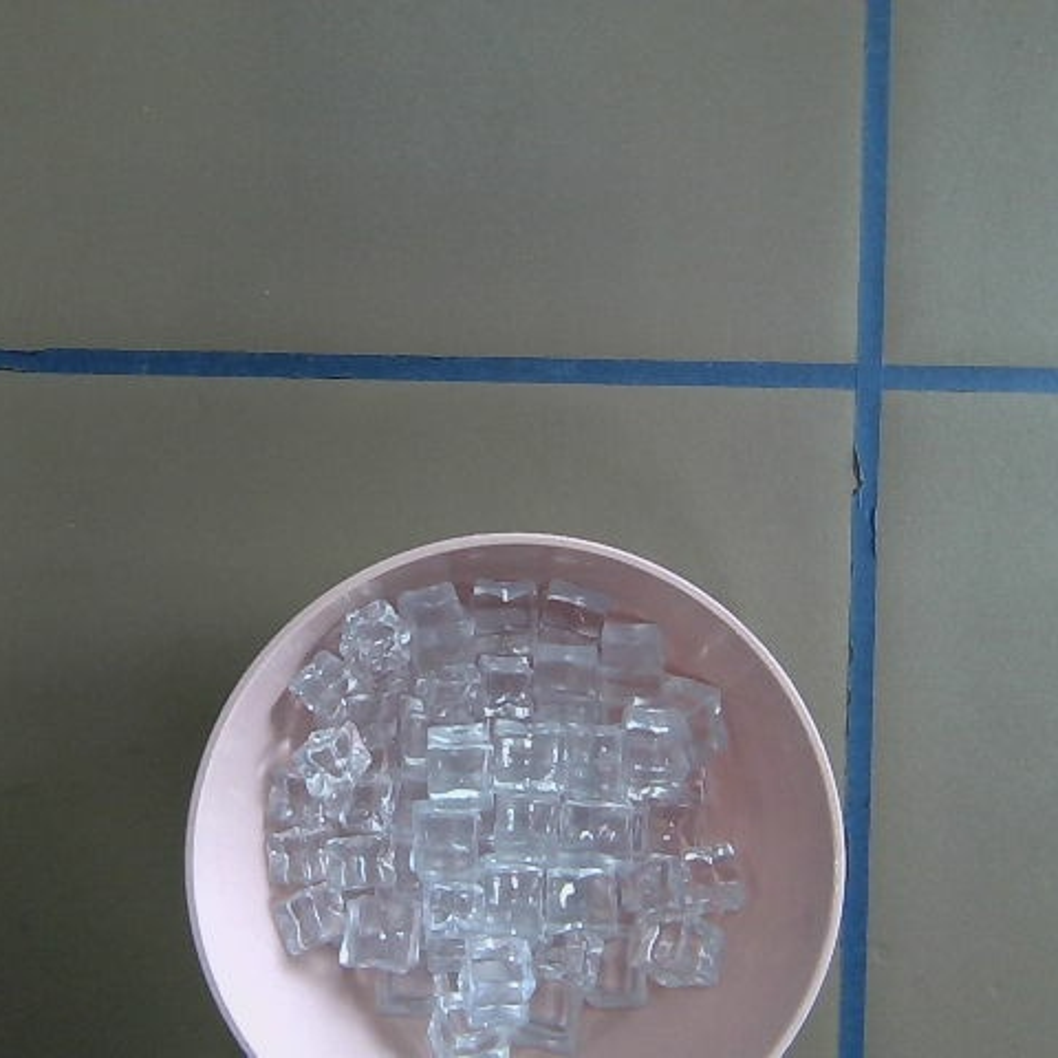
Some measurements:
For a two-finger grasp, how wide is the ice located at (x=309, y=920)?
I'd put it at 2.3 centimeters.

